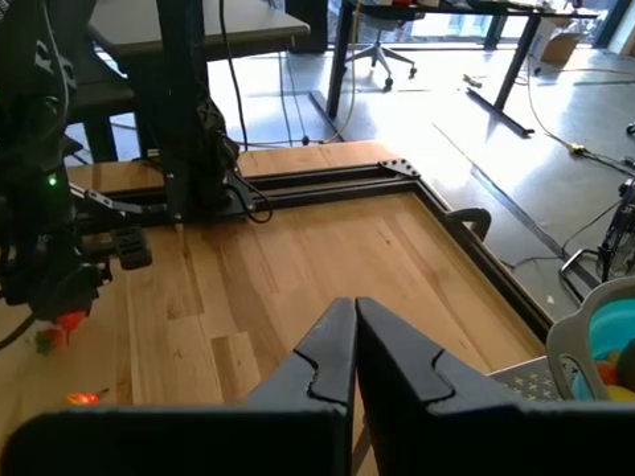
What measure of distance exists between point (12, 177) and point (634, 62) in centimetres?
606.8

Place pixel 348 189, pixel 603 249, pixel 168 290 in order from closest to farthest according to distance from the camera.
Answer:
1. pixel 168 290
2. pixel 348 189
3. pixel 603 249

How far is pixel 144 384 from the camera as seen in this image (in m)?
0.45

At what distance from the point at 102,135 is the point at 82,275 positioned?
42.90 inches

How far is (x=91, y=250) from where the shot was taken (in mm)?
442

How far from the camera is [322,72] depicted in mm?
3476

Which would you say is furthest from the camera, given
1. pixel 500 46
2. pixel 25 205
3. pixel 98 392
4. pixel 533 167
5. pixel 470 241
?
pixel 500 46

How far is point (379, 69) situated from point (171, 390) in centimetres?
363.9

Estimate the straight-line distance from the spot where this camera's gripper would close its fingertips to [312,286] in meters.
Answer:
0.48

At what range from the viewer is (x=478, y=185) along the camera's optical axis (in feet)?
8.18

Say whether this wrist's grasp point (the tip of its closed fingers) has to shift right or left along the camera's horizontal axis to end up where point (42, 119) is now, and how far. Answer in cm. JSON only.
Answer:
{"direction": "left", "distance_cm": 22.0}

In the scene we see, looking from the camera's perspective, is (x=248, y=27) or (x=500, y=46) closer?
(x=248, y=27)

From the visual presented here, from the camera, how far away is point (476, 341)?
21.51 inches

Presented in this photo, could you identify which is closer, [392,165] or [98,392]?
[98,392]

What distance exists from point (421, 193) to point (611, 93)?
4.17 m

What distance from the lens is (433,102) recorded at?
330.0 cm

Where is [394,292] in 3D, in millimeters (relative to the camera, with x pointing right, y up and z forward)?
(108, -76, 594)

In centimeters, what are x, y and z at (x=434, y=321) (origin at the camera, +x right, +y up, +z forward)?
(15.5, -11.1, 56.3)

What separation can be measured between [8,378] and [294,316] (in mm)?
313

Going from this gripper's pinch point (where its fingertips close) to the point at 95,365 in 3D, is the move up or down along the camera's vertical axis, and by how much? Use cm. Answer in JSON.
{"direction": "down", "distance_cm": 12.0}

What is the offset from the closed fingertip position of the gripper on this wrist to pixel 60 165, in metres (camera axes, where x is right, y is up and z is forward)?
(-0.227, 0.079, 0.248)

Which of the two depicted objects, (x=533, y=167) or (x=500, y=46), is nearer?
(x=533, y=167)

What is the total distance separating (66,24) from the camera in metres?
0.34

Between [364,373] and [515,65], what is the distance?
11.854 ft

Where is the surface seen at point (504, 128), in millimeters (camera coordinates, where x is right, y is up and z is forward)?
(1369, 797, 3105)

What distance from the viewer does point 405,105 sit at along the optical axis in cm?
322.0

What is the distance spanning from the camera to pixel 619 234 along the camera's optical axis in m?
1.67
